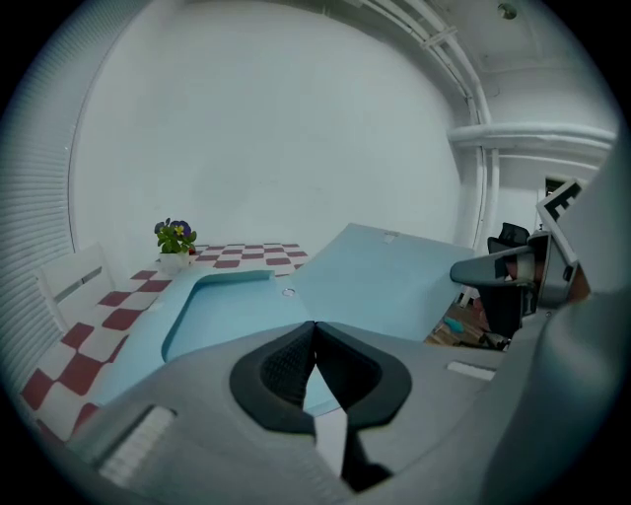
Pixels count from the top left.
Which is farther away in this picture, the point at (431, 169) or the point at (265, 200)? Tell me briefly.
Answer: It's the point at (431, 169).
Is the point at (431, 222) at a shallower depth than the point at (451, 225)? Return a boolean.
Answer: true
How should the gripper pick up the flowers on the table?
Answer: Grip the white pot gently and keep it upright, without squeezing the petals or leaves.
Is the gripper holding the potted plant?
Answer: No, the potted plant is standing on the table away from the gripper.
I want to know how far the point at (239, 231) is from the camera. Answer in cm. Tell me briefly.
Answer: The depth is 67.7 centimeters.
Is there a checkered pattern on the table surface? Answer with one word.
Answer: Yes
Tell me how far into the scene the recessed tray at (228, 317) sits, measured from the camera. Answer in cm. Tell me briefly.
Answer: Its depth is about 23.0 centimeters.
